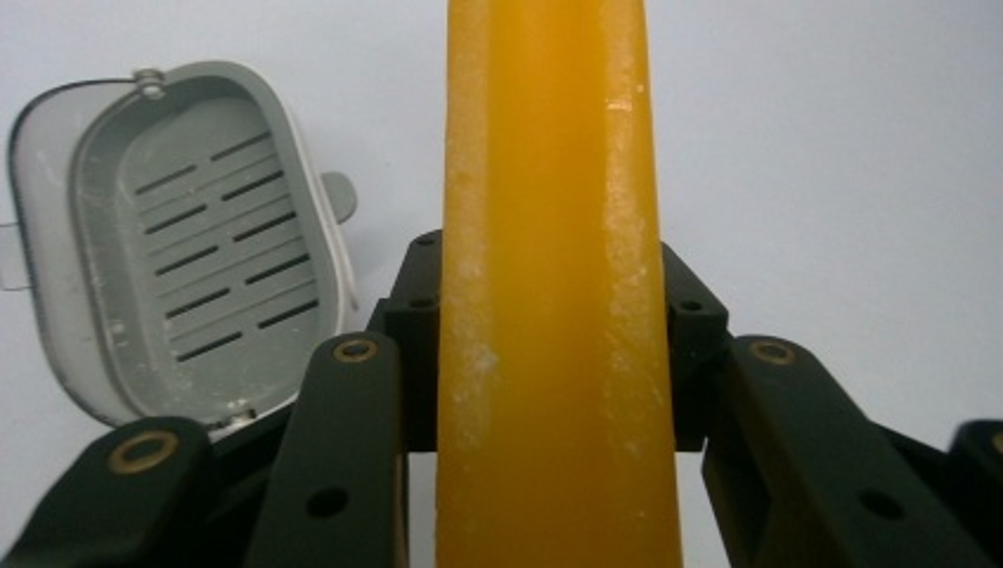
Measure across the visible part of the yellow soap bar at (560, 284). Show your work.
Real span ~ 3.3 cm
Edge pixels: (441, 284), (663, 284)
Apparent span = 663 - 441 = 222 px
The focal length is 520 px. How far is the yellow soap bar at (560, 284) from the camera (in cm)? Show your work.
Depth = focal length * real span / apparent span = 520 * 3.3 / 222 = 7.7 cm
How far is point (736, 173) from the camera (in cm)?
25.5
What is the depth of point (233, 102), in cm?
18.6
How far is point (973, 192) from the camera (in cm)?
27.0
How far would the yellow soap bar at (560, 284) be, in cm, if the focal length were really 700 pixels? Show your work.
Depth = focal length * real span / apparent span = 700 * 3.3 / 222 = 10.4 cm
